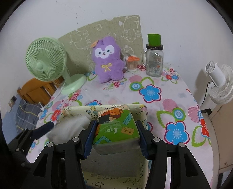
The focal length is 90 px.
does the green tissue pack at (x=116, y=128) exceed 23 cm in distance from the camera no
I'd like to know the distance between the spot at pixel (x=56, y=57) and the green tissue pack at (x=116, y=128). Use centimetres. Estimated: 33.4 cm.
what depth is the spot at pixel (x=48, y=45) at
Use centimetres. 20.8 cm or so.
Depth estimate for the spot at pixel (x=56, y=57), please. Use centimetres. Estimated at 25.6 cm.
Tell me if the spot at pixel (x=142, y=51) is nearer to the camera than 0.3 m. no
